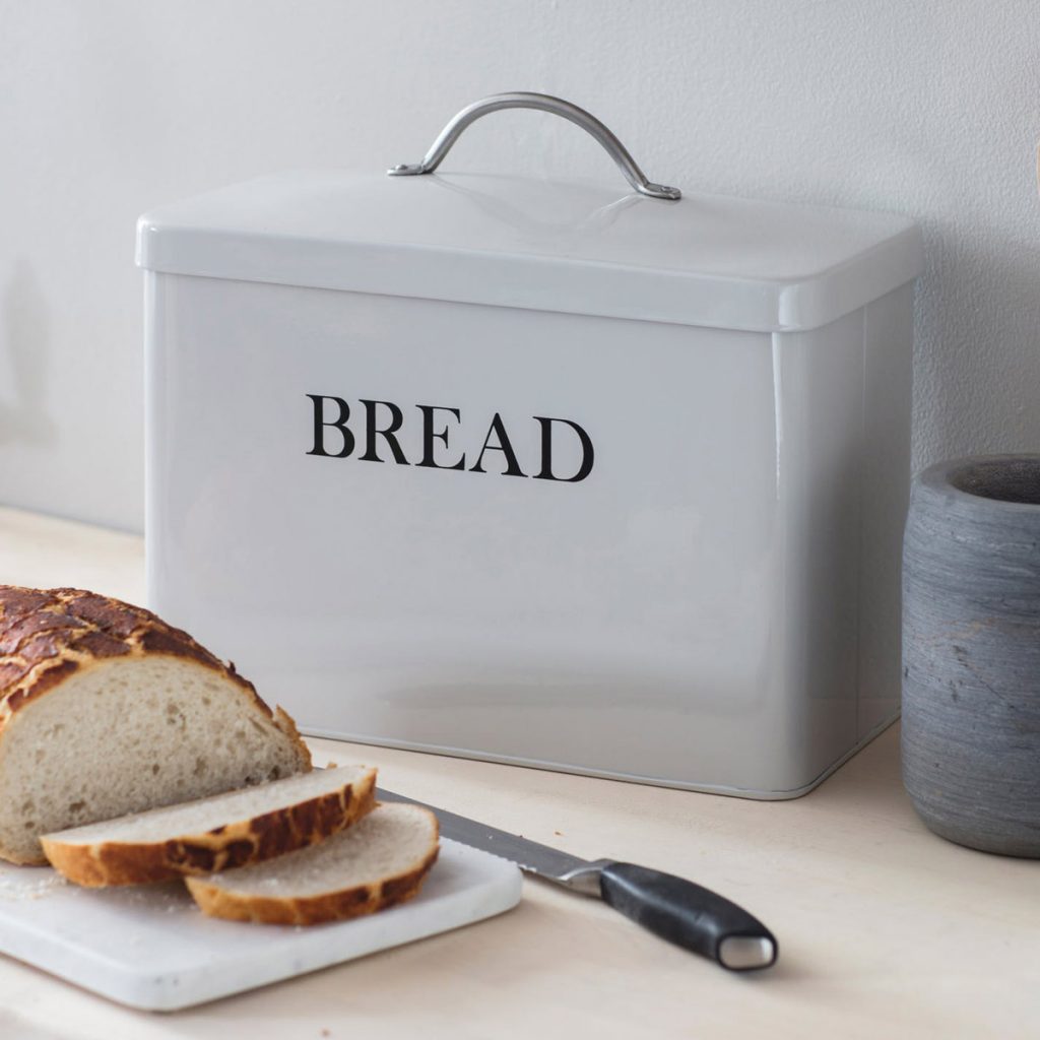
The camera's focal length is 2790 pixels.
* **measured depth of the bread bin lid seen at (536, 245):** 1.153 m
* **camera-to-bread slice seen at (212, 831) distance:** 1.026 m
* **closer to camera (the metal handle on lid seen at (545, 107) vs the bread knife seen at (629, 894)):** The bread knife
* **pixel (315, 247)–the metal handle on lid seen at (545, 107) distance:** 0.134 m
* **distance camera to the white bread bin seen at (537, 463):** 1.161 m
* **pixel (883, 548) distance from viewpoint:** 1.239 m
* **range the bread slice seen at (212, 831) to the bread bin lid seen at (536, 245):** 0.288 m
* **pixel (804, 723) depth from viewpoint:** 1.166 m
